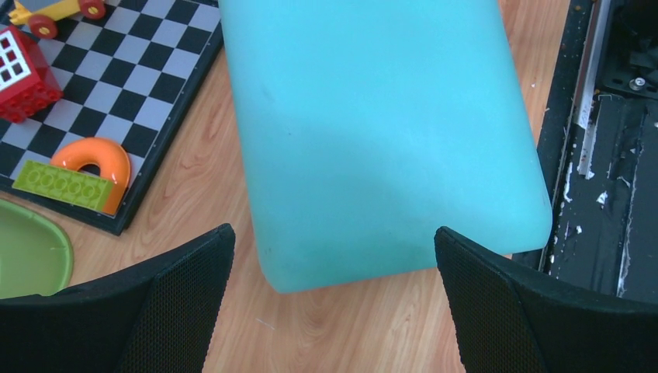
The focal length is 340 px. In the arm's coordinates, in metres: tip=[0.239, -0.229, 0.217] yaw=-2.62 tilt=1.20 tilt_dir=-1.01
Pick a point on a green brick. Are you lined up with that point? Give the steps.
Green brick: at (71, 186)
Spot straight below the gripper: (340, 245)
Offset right in the picture ≈ -0.283 m
Offset up in the picture ≈ 0.074 m
Picture right, in the arm's axes = (cos(yaw), sin(yaw)) = (cos(-2.62), sin(-2.62)) = (-0.867, -0.498)
Picture up, in the arm's axes = (-sin(yaw), cos(yaw)) = (0.498, -0.867)
Move = offset right · picture right + offset up · picture up = -0.283 · (-0.867, -0.498) + 0.074 · (0.498, -0.867) = (0.282, 0.077) m
Target = tip + move = (0.239, -0.229) + (0.282, 0.077) = (0.521, -0.152) m
Distance to move = √(0.282² + 0.077²) = 0.292 m
Lined up (within 0.02 m)? 0.292 ≥ 0.02, so no
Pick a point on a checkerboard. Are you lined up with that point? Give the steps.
Checkerboard: at (131, 60)
Spot straight below the gripper: (340, 245)
Offset right in the picture ≈ -0.275 m
Offset up in the picture ≈ 0.247 m
Picture right, in the arm's axes = (cos(yaw), sin(yaw)) = (cos(-2.62), sin(-2.62)) = (-0.867, -0.498)
Picture up, in the arm's axes = (-sin(yaw), cos(yaw)) = (0.498, -0.867)
Move = offset right · picture right + offset up · picture up = -0.275 · (-0.867, -0.498) + 0.247 · (0.498, -0.867) = (0.361, -0.077) m
Target = tip + move = (0.239, -0.229) + (0.361, -0.077) = (0.600, -0.306) m
Distance to move = √(0.361² + (-0.077)²) = 0.369 m
Lined up (within 0.02 m)? 0.369 ≥ 0.02, so no
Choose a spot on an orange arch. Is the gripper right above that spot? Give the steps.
Orange arch: at (99, 151)
Spot straight below the gripper: (340, 245)
Offset right in the picture ≈ -0.275 m
Offset up in the picture ≈ 0.118 m
Picture right, in the arm's axes = (cos(yaw), sin(yaw)) = (cos(-2.62), sin(-2.62)) = (-0.867, -0.498)
Picture up, in the arm's axes = (-sin(yaw), cos(yaw)) = (0.498, -0.867)
Move = offset right · picture right + offset up · picture up = -0.275 · (-0.867, -0.498) + 0.118 · (0.498, -0.867) = (0.297, 0.035) m
Target = tip + move = (0.239, -0.229) + (0.297, 0.035) = (0.536, -0.194) m
Distance to move = √(0.297² + 0.035²) = 0.299 m
Lined up (within 0.02 m)? 0.299 ≥ 0.02, so no
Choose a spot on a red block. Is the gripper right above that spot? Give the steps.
Red block: at (30, 91)
Spot straight below the gripper: (340, 245)
Offset right in the picture ≈ -0.363 m
Offset up in the picture ≈ 0.188 m
Picture right, in the arm's axes = (cos(yaw), sin(yaw)) = (cos(-2.62), sin(-2.62)) = (-0.867, -0.498)
Picture up, in the arm's axes = (-sin(yaw), cos(yaw)) = (0.498, -0.867)
Move = offset right · picture right + offset up · picture up = -0.363 · (-0.867, -0.498) + 0.188 · (0.498, -0.867) = (0.408, 0.018) m
Target = tip + move = (0.239, -0.229) + (0.408, 0.018) = (0.647, -0.211) m
Distance to move = √(0.408² + 0.018²) = 0.408 m
Lined up (within 0.02 m)? 0.408 ≥ 0.02, so no
